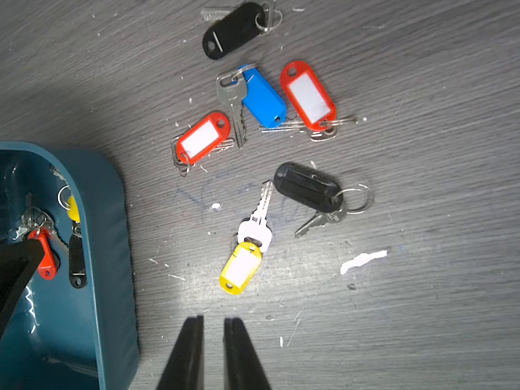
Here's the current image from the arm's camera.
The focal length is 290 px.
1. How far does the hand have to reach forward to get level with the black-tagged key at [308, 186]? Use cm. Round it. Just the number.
12
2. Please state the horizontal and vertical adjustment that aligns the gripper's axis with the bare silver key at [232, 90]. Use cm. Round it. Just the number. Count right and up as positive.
[+1, +4]
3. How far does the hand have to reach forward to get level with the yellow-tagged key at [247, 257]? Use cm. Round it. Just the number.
11
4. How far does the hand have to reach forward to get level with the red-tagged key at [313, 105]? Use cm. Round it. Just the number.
13
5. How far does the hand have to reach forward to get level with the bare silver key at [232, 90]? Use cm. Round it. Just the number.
15
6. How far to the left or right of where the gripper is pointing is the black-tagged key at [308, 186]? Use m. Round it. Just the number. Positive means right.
+0.06
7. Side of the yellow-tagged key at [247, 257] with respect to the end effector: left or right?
right
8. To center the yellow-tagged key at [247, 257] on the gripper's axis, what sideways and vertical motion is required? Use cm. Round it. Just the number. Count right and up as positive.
[+2, -8]
